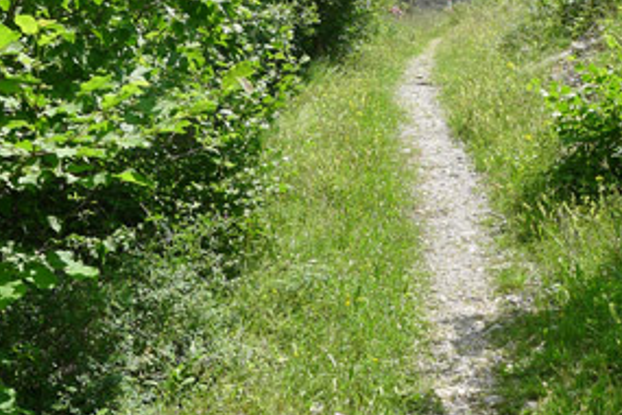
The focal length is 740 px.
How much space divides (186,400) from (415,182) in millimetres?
6262

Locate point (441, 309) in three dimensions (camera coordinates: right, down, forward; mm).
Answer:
(1372, 1034, 7691)

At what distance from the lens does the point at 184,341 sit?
20.5 feet

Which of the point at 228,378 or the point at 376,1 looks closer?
the point at 228,378

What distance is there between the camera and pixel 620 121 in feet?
26.6

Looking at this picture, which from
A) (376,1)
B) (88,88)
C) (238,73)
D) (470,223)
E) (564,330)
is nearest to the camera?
(88,88)

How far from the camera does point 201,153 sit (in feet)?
25.4

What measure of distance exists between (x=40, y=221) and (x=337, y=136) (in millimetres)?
6722

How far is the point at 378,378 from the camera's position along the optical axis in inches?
244

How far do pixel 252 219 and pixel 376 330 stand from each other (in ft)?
6.43

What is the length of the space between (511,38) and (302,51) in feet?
17.3

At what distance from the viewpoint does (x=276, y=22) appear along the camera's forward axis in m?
10.3

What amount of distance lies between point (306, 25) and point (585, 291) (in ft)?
34.8

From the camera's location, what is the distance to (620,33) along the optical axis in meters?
11.6

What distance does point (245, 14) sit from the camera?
189 inches

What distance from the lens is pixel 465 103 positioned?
1398 cm

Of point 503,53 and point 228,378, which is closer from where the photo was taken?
point 228,378

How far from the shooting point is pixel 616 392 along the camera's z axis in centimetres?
542

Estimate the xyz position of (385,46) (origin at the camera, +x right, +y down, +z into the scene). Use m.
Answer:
(2.24, -4.82, 21.80)

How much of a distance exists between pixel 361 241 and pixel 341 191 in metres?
1.41

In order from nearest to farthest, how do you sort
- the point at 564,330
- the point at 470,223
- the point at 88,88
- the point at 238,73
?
the point at 88,88 < the point at 238,73 < the point at 564,330 < the point at 470,223

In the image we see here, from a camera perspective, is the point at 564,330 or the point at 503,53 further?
the point at 503,53

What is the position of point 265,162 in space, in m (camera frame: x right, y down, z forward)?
(-0.47, -0.51, 8.26)
